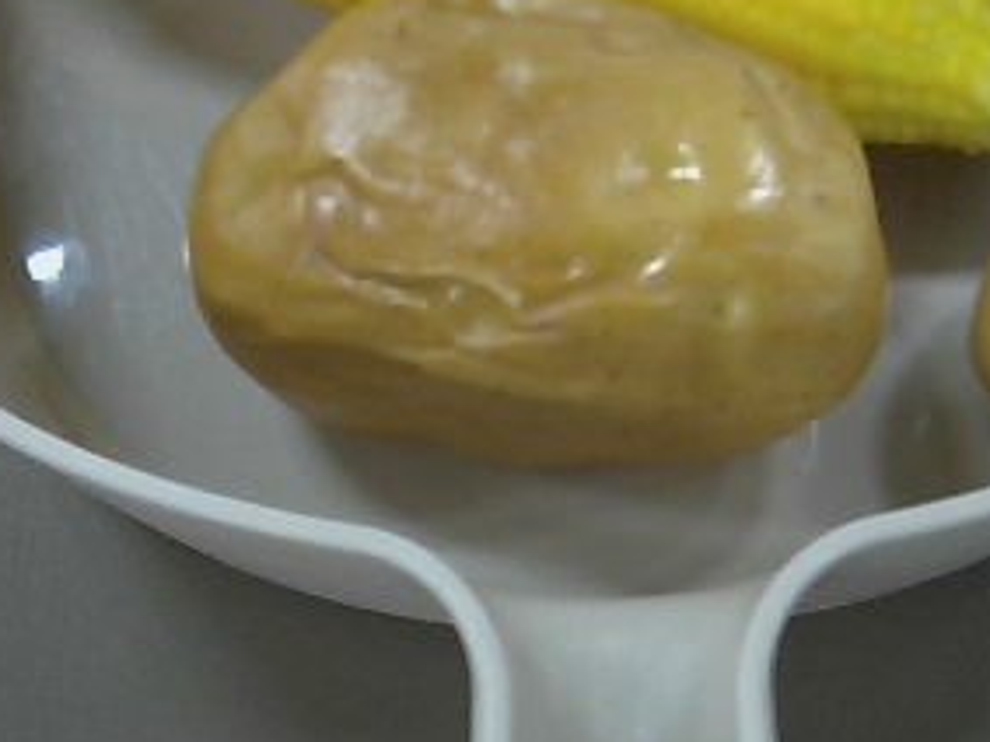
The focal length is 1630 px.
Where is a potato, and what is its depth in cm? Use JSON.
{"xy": [522, 222], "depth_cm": 18.8}
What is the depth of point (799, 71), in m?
0.206
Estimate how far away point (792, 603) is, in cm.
16.2
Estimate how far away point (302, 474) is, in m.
0.233
